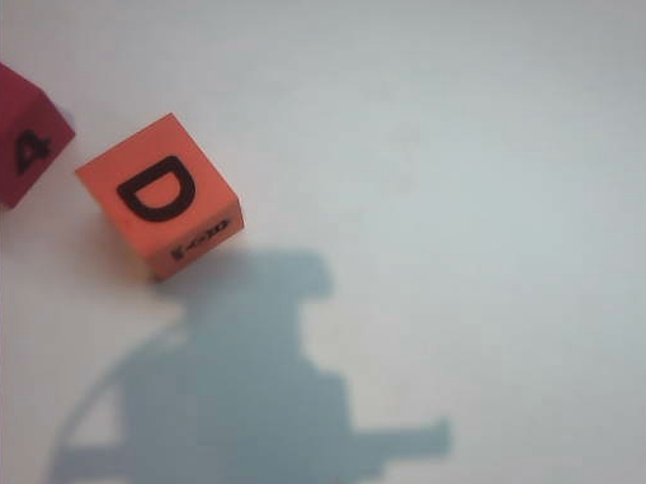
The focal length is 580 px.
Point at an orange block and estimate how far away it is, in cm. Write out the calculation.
Location: (155, 184)
Endpoints: (118, 230), (209, 161)
Size in the image = √((209 - 118)² + (230 - 161)²) = 114 px
Real size ≈ 5.2 cm
Distance = focal length · real size / size in the image = 580 · 5.2 / 114 = 26.5 cm
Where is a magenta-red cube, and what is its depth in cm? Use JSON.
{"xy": [32, 132], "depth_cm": 27.5}
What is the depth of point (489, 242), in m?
0.359
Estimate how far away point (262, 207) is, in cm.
33.0
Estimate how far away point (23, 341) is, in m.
0.291
